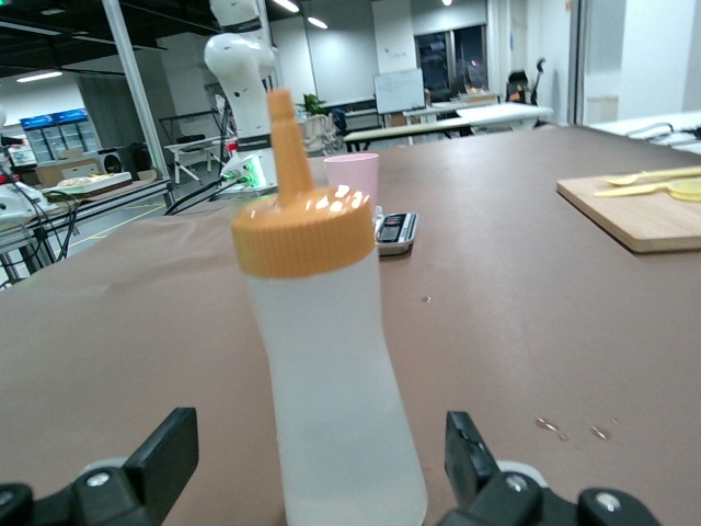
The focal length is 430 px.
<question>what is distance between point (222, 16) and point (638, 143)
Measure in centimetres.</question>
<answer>Approx. 111 cm.</answer>
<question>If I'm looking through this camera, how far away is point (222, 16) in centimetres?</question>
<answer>Approx. 110 cm.</answer>
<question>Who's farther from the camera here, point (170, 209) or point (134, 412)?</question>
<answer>Point (170, 209).</answer>
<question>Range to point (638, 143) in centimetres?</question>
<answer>Approx. 105 cm.</answer>
